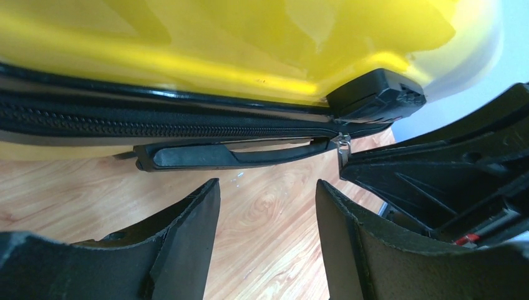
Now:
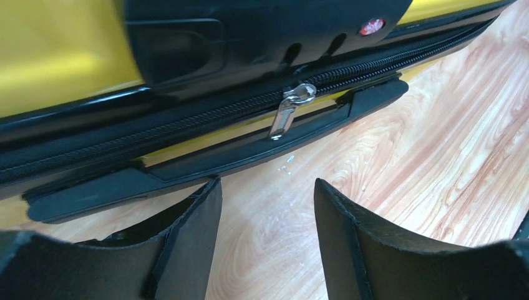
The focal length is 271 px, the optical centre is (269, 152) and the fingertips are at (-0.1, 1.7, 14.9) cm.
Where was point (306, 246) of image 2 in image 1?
[238, 248]
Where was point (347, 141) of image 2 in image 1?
[278, 173]
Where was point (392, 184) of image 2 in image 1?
[297, 213]
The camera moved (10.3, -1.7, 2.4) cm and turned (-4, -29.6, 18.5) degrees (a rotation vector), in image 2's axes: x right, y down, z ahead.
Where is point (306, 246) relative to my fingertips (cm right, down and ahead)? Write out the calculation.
Match in image 1: (238, 248)
Lens distortion: small
Without the rotation = (238, 248) rotated by (4, 29.6, -18.5) degrees = (414, 217)
Shift in x = 414 - 306 = 108 px
Pixels from centre = 414 - 269 = 145 px
Depth = (focal length * move right - pixels from centre * move ahead) / shift = (271 * 10.3 - 145 * 2.4) / 108 = (2791.3 - 348) / 108 = 2443.3 / 108 = 22.6 cm
Right of the camera = (x - centre x) * depth / focal length = (306 - 269) * 22.6 / 271 = 3.1 cm
Down from the camera = (y - centre y) * depth / focal length = (246 - 152) * 22.6 / 271 = 7.8 cm
Offset = (right, down, depth) - fingertips = (3.1, 7.8, 22.6) - (-0.1, 1.7, 14.9) = (3.2, 6.1, 7.7) cm
Would closing now pinch that exact spot? no
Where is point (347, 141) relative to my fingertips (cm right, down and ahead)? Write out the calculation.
Match in image 1: (278, 173)
Lens distortion: small
Without the rotation = (278, 173) rotated by (4, 29.6, -18.5) degrees = (437, 126)
Shift in x = 437 - 347 = 90 px
Pixels from centre = 437 - 269 = 168 px
Depth = (focal length * move right - pixels from centre * move ahead) / shift = (271 * 10.3 - 168 * 2.4) / 90 = (2791.3 - 403.2) / 90 = 2388.1 / 90 = 26.5 cm
Right of the camera = (x - centre x) * depth / focal length = (347 - 269) * 26.5 / 271 = 7.6 cm
Down from the camera = (y - centre y) * depth / focal length = (141 - 152) * 26.5 / 271 = -1.1 cm
Offset = (right, down, depth) - fingertips = (7.6, -1.1, 26.5) - (-0.1, 1.7, 14.9) = (7.7, -2.8, 11.6) cm
Would closing now pinch that exact spot? no
